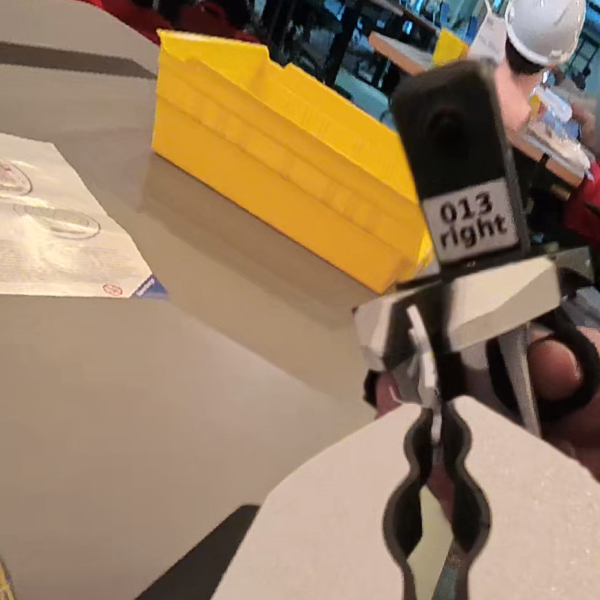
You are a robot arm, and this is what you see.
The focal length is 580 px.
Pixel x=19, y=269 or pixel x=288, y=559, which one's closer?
pixel x=288, y=559

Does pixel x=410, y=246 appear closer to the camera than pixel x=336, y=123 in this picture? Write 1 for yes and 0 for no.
1

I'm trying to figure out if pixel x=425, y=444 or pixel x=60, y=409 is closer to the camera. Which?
pixel x=425, y=444

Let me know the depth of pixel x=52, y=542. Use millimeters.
262 mm

